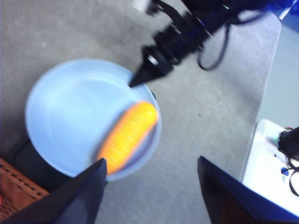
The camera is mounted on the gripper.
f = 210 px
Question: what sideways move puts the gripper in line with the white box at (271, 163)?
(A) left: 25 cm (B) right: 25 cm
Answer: B

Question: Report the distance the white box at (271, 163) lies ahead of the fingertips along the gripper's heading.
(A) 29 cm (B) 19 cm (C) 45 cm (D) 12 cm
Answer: A

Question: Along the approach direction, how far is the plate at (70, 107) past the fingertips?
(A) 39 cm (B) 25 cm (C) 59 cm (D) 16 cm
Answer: B

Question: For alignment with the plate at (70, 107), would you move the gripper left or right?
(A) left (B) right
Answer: A

